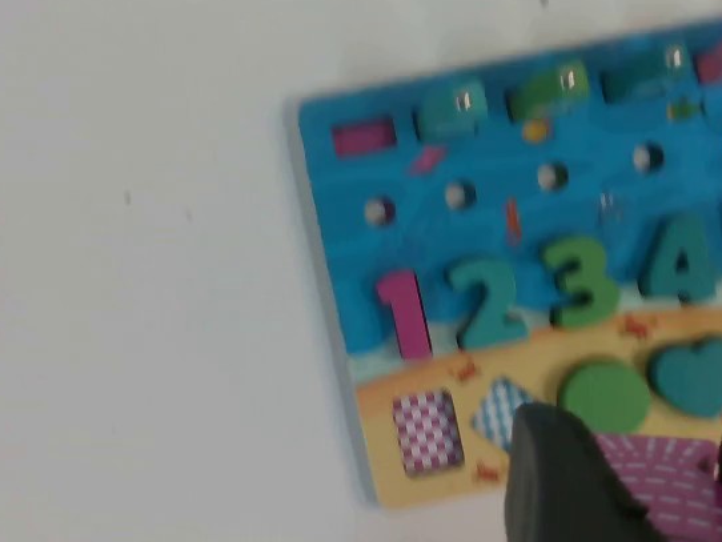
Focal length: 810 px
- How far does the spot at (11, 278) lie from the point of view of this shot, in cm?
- 33.0 cm from the camera.
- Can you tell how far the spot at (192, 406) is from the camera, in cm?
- I'd estimate 32.9 cm.
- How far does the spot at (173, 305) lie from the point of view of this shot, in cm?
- About 33.1 cm.
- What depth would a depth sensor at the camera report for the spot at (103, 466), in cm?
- About 32.6 cm from the camera.
